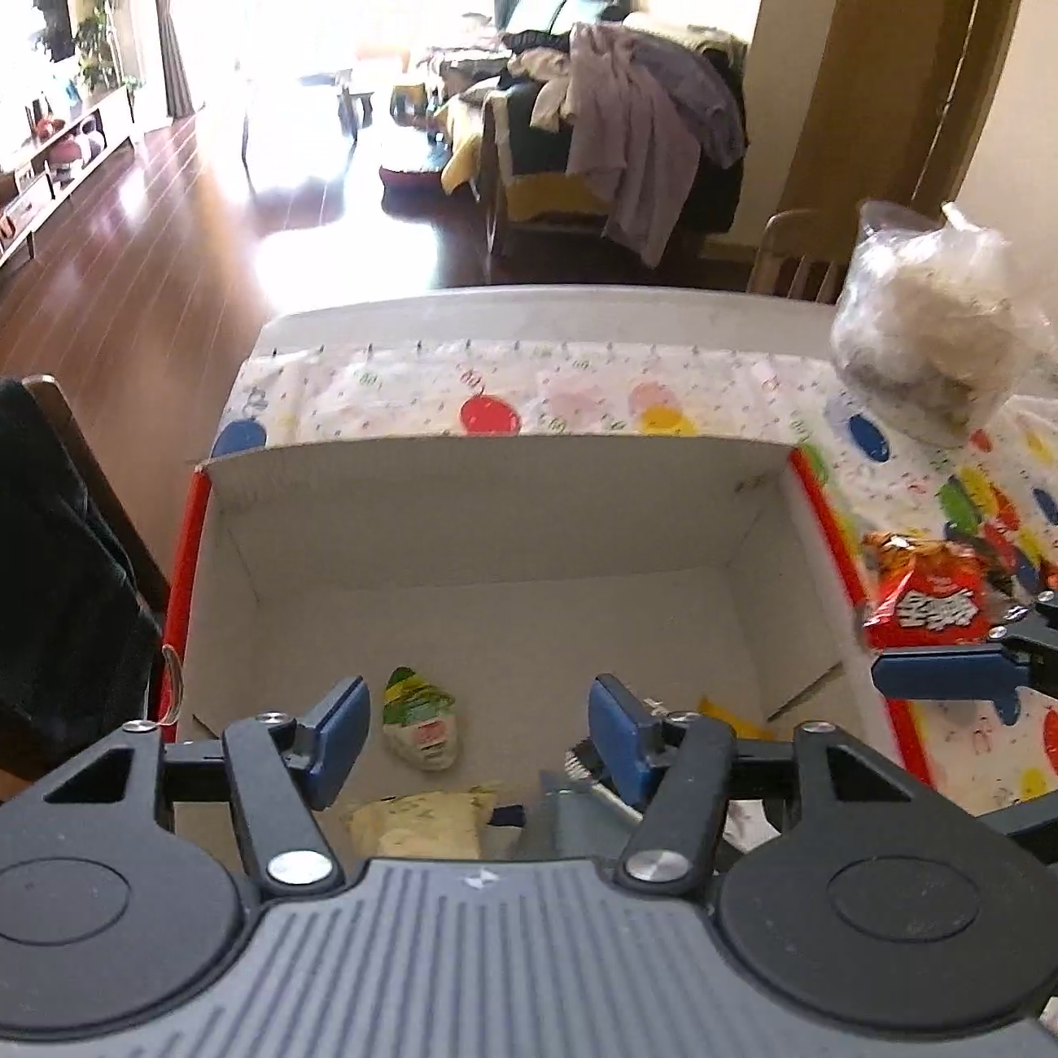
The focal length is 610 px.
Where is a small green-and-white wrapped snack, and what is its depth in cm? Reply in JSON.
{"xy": [424, 719], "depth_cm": 27.5}
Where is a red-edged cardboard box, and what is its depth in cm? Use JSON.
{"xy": [512, 522], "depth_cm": 29.5}
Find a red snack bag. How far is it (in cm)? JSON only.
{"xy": [927, 603], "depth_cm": 29.6}
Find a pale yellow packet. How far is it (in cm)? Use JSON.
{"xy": [418, 827], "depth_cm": 20.7}
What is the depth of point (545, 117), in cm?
142.8
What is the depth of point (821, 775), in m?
0.073
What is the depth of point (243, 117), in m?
2.453
